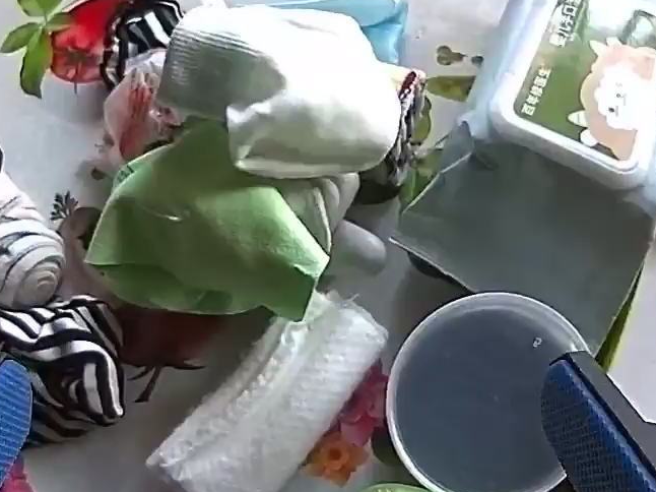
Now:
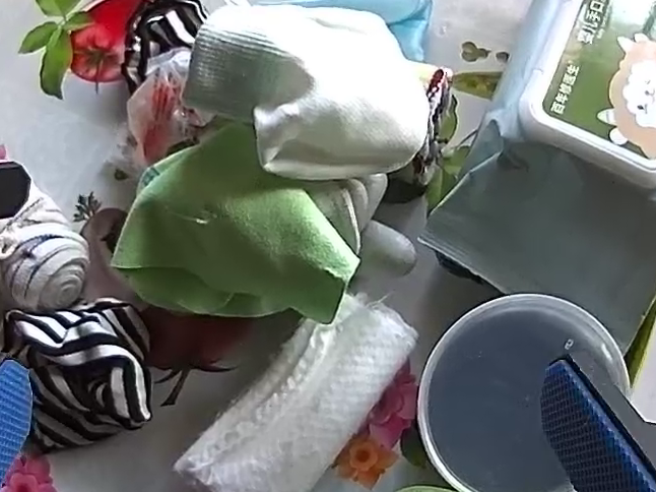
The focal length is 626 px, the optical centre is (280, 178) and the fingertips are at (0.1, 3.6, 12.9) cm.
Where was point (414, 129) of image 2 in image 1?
[386, 130]
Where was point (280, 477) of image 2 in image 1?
[251, 474]
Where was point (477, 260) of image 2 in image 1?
[448, 260]
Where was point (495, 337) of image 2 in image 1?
[462, 336]
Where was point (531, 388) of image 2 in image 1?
[503, 388]
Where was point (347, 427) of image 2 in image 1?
[318, 425]
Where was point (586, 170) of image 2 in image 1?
[556, 171]
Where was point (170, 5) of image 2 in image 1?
[148, 6]
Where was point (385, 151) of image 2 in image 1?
[356, 151]
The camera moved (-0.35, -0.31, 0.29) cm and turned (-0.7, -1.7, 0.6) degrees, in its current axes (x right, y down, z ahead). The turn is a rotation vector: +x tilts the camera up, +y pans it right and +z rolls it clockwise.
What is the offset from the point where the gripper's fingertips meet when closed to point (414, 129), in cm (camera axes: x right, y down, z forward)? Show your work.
Match in image 1: (386, 130)
Lens distortion: too large to triangulate
Depth ≈ 21.5 cm
Right of the camera = (x - centre x) × depth / focal length = (414 - 280) × 21.5 / 626 = 4.6 cm
Down from the camera = (y - centre y) × depth / focal length = (129 - 178) × 21.5 / 626 = -1.7 cm
From the fingertips = (right, down, depth) - fingertips = (4.6, -1.7, 21.5) - (0.1, 3.6, 12.9) = (4.5, -5.3, 8.6) cm
Between the fingers? no
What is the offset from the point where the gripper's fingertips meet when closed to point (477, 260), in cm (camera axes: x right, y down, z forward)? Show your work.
Match in image 1: (448, 260)
Lens distortion: small
With the camera's turn undone = (448, 260) rotated by (0.7, 1.7, -0.6) degrees = (469, 251)
Parallax in y = 251 - 260 = -9 px, too small to triangulate
Depth ≈ 23.1 cm
Right of the camera ≈ 7.6 cm
Down from the camera ≈ 3.2 cm
From the fingertips = (right, down, depth) - fingertips = (7.6, 3.2, 23.1) - (0.1, 3.6, 12.9) = (7.5, -0.4, 10.2) cm
Between the fingers? no
